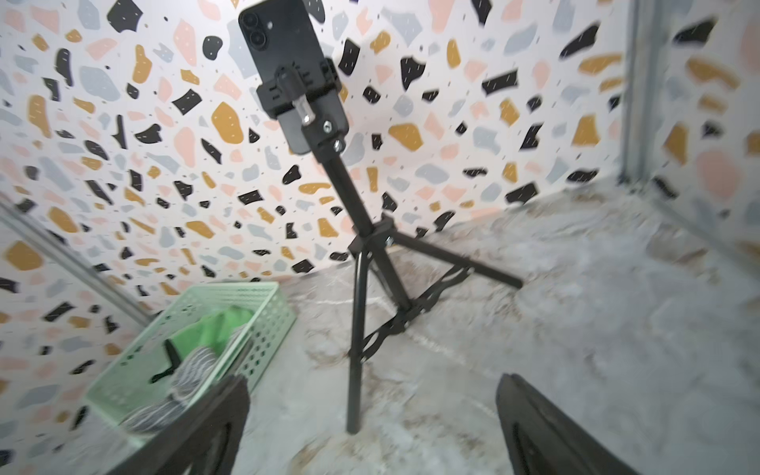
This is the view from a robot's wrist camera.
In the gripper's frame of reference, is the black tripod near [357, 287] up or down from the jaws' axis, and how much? 10 cm down
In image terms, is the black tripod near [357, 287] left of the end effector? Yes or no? yes
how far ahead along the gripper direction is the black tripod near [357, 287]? 19 cm
